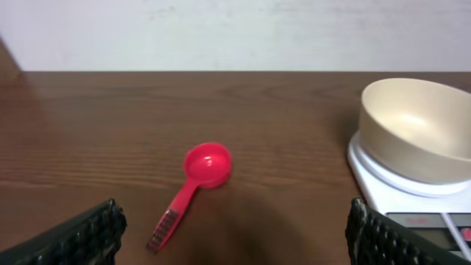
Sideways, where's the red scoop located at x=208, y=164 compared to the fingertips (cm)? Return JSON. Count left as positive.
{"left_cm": 4.2}
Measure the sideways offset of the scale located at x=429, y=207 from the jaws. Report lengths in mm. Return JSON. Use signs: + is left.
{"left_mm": -230}
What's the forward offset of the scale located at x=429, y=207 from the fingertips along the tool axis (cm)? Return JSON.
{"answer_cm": 14.5}
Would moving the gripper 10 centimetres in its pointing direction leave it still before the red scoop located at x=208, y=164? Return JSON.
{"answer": true}
